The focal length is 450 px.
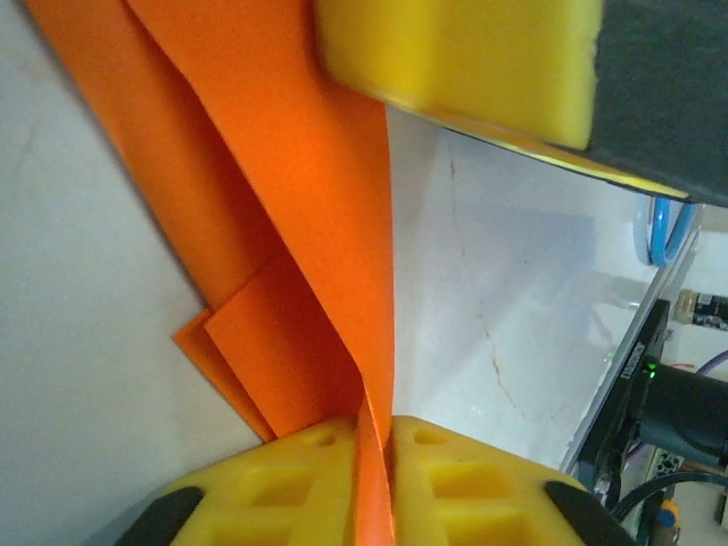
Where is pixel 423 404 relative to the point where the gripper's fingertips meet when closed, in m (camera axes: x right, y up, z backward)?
(0.014, -0.001, -0.027)

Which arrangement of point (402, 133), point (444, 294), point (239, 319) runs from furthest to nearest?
point (444, 294) > point (402, 133) > point (239, 319)

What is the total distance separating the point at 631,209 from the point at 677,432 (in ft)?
0.57

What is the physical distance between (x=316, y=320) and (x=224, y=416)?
0.02m

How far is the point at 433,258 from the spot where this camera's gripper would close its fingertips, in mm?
44

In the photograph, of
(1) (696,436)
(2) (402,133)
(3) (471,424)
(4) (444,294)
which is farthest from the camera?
(1) (696,436)

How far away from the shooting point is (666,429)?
318 millimetres

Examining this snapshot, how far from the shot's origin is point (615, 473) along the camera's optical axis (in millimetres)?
310

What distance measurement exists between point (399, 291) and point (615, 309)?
23.1cm

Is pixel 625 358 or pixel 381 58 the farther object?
pixel 625 358

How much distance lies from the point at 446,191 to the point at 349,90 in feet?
0.14

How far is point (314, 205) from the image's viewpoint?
7.1 centimetres

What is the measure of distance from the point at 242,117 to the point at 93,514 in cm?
5.8

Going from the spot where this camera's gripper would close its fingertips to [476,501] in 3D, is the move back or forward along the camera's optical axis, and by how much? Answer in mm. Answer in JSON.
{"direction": "back", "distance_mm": 33}

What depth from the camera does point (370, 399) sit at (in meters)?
0.08

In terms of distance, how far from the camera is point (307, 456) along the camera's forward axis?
0.07m

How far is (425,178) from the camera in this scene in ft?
0.33

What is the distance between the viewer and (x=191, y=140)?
0.194 feet

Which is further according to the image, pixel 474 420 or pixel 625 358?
pixel 625 358

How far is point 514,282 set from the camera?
15.0 cm

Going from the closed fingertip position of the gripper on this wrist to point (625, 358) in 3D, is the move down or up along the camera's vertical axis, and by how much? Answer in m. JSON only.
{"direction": "down", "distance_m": 0.030}

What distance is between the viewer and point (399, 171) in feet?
0.31

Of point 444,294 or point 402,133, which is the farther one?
point 444,294

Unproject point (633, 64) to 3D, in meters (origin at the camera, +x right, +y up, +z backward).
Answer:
(0.030, 0.023, -0.050)

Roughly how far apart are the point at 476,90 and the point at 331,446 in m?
0.06

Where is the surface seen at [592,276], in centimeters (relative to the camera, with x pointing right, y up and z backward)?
(11.3, -0.2, -22.0)

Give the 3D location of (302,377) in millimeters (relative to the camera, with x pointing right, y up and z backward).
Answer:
(-11, -19, -81)
